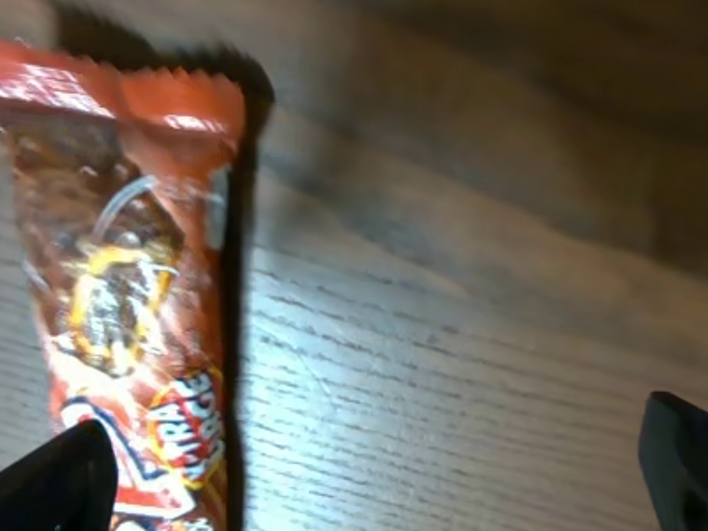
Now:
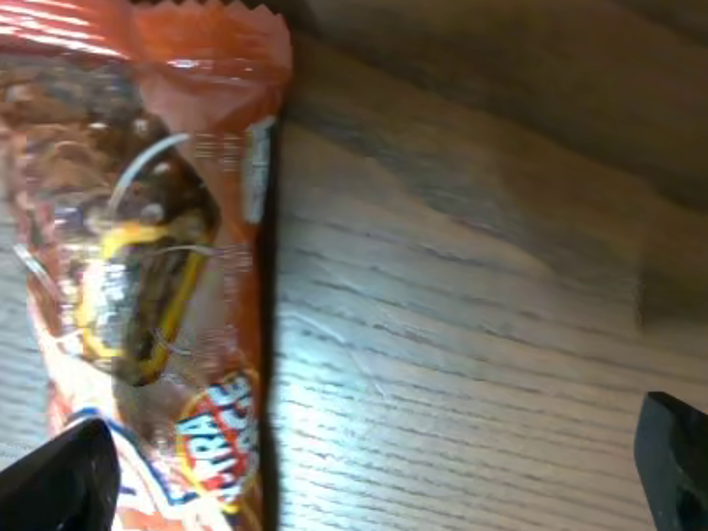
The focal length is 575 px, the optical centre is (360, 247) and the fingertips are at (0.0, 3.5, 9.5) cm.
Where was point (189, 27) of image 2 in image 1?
[163, 91]
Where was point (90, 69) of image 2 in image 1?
[83, 125]
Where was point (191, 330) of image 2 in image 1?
[161, 334]
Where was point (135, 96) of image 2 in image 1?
[116, 146]
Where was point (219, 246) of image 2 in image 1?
[184, 267]
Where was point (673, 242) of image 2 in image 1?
[567, 269]
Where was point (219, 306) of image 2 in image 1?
[184, 315]
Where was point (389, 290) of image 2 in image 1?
[332, 305]
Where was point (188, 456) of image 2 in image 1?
[158, 438]
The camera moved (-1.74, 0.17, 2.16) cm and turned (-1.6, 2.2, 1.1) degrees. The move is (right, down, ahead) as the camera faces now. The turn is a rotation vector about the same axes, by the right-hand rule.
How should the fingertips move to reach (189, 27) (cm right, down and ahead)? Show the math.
Same point in image 1: (163, 91)
Lens distortion: small
Corrected for the turn = (163, 91) rotated by (1.6, -2.2, -1.1) degrees = (133, 75)
Shift in x = 133 - 189 = -56 px
Pixels from centre = 133 - 360 = -227 px
Depth = (focal length × move right - pixels from centre × move ahead) / shift = (575 × (-1.74) - (-227) × 2.16) / (-56) = (-1000.5 - (-490.32)) / (-56) = -510.18 / (-56) = 9.1 cm
Right of the camera = (x - centre x) × depth / focal length = (189 - 360) × 9.1 / 575 = -2.7 cm
Down from the camera = (y - centre y) × depth / focal length = (27 - 247) × 9.1 / 575 = -3.5 cm
Offset = (right, down, depth) - fingertips = (-2.7, -3.5, 9.1) - (0.0, 3.5, 9.5) = (-2.7, -7.0, -0.4) cm
Between the fingers? no
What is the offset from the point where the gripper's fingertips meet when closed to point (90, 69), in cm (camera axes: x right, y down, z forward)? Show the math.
Same point in image 1: (83, 125)
Lens distortion: small
Corrected for the turn = (83, 125) rotated by (1.6, -2.2, -1.1) degrees = (51, 111)
Shift in y = 111 - 69 = 42 px
Pixels from centre = 111 - 247 = -136 px
Depth = (focal length × move down - pixels from centre × move ahead) / shift = (575 × 0.17 - (-136) × 2.16) / 42 = (97.75 - (-293.76)) / 42 = 391.51 / 42 = 9.3 cm
Right of the camera = (x - centre x) × depth / focal length = (90 - 360) × 9.3 / 575 = -4.4 cm
Down from the camera = (y - centre y) × depth / focal length = (69 - 247) × 9.3 / 575 = -2.9 cm
Offset = (right, down, depth) - fingertips = (-4.4, -2.9, 9.3) - (0.0, 3.5, 9.5) = (-4.4, -6.4, -0.2) cm
Between the fingers? no
